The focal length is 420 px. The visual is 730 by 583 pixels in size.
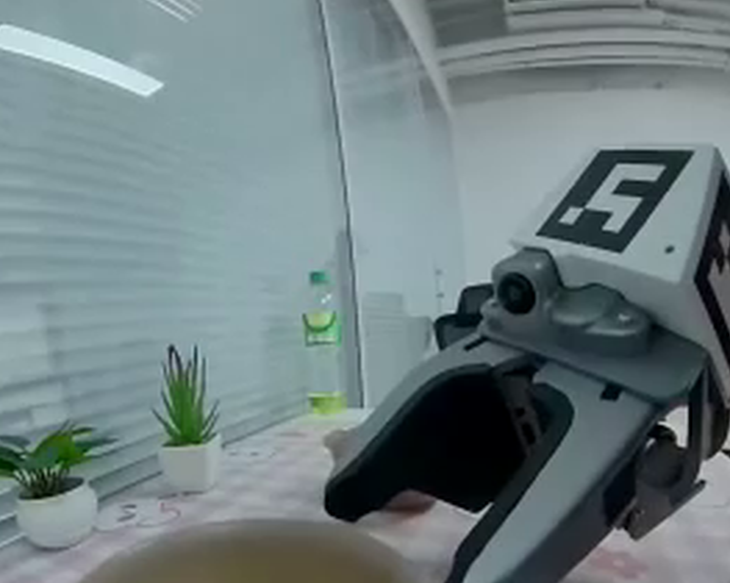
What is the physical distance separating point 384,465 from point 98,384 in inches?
13.41

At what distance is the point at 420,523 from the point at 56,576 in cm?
25.6

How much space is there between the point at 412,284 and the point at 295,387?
0.911m

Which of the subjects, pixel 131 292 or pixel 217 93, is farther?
pixel 217 93

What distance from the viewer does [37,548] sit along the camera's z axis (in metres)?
0.206

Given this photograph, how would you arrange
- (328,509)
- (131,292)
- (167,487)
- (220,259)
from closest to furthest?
1. (328,509)
2. (167,487)
3. (131,292)
4. (220,259)

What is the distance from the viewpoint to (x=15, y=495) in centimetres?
25.0

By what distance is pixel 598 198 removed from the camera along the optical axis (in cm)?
18.0

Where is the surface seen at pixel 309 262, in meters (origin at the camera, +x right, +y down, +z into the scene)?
(-0.107, -0.059, 0.854)

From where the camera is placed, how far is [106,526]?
0.252 metres

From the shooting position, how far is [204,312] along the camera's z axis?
551mm

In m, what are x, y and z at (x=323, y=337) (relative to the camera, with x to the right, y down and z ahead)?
(-0.067, 0.073, 0.694)

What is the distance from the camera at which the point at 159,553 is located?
130mm

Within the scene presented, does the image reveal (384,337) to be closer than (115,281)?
No

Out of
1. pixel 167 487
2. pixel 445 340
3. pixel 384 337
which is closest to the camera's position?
pixel 167 487

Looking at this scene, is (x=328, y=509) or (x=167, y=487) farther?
(x=167, y=487)

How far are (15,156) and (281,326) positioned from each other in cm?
48.2

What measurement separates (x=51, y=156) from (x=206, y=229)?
9.30 inches

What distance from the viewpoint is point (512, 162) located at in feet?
10.589

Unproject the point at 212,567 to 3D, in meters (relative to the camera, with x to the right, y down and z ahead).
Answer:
(-0.062, 0.113, 0.139)

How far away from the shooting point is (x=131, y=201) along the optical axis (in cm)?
46.1

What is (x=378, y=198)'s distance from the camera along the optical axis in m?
1.295

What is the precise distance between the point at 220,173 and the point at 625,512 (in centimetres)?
63.8
